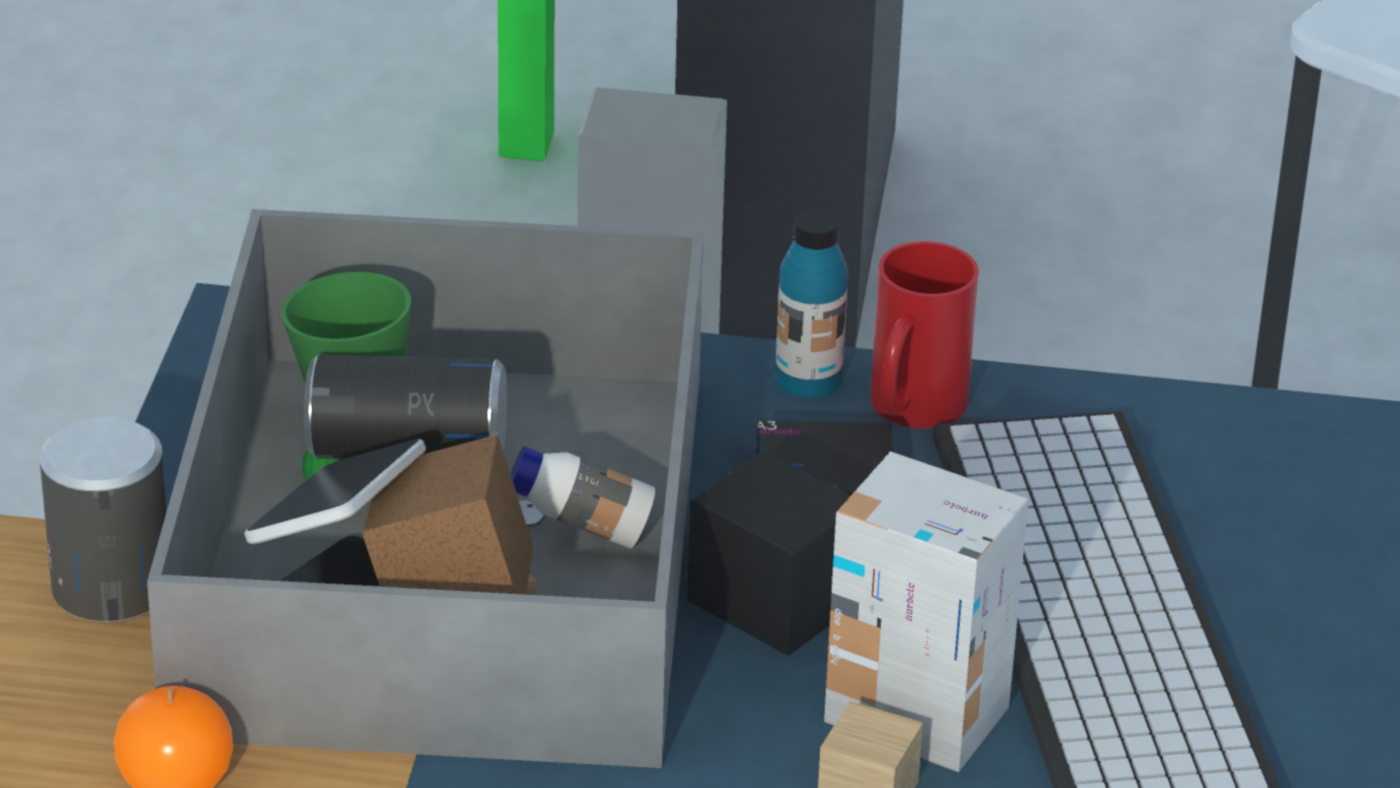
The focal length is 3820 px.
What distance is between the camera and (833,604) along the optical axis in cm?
225.4

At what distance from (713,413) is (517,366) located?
138 mm

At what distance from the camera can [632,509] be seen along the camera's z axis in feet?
7.903

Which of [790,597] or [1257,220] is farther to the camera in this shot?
[1257,220]

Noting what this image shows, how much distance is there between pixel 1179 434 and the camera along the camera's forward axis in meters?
2.560

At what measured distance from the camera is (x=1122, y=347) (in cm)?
416.3

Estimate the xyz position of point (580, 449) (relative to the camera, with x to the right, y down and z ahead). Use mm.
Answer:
(-79, 37, 2522)

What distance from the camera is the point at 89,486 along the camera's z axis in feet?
7.552

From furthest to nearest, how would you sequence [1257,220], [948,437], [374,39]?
[374,39] → [1257,220] → [948,437]

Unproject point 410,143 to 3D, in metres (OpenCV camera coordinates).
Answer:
(-0.338, -0.293, 4.469)

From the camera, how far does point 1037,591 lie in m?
2.395

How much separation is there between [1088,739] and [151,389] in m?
0.700

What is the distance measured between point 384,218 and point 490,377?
0.184 m

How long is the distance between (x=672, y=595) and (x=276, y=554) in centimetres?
28.1

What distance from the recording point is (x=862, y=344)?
13.633 ft

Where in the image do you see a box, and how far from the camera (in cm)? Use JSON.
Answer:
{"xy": [451, 524], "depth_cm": 223.7}

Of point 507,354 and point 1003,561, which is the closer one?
point 1003,561

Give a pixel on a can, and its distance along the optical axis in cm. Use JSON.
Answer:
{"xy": [401, 403], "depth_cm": 239.5}

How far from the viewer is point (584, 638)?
87.21 inches
